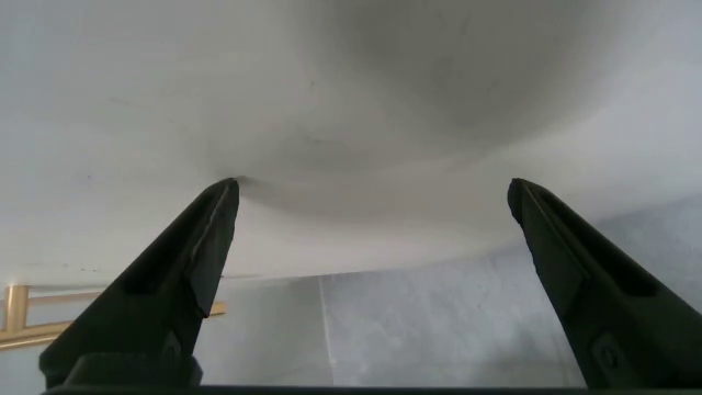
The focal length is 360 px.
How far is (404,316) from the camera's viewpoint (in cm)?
82.1

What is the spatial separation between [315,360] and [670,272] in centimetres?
73.6

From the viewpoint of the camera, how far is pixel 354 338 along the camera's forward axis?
3.033 ft

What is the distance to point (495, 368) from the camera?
0.69 m

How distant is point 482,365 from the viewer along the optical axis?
704 millimetres

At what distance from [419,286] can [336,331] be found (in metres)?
0.31

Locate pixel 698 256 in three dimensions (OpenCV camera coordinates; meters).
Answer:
(0.477, 0.081, 0.486)

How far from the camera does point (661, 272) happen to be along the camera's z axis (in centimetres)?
50.8

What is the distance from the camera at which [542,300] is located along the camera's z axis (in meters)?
0.62

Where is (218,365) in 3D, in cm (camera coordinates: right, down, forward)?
(-26.6, 34.4, 72.4)

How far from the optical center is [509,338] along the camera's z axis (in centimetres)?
66.2

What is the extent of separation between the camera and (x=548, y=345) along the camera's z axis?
0.62 m

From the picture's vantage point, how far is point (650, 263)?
0.51m

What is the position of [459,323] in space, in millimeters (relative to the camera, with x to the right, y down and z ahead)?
(224, 259, 732)
